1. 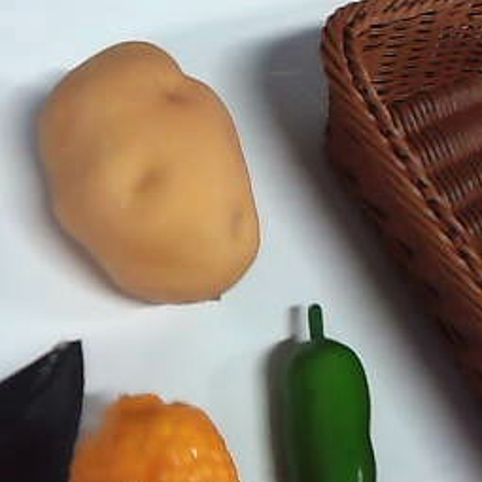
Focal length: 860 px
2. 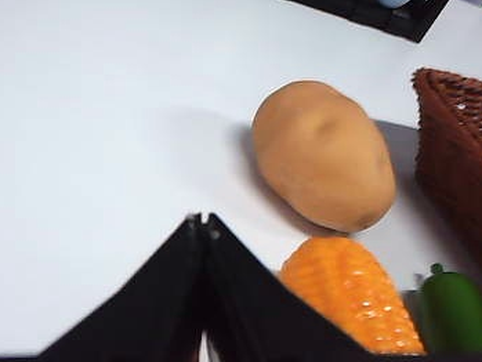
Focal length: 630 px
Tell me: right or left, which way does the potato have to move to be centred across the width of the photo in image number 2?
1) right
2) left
2
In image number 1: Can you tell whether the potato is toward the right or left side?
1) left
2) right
1
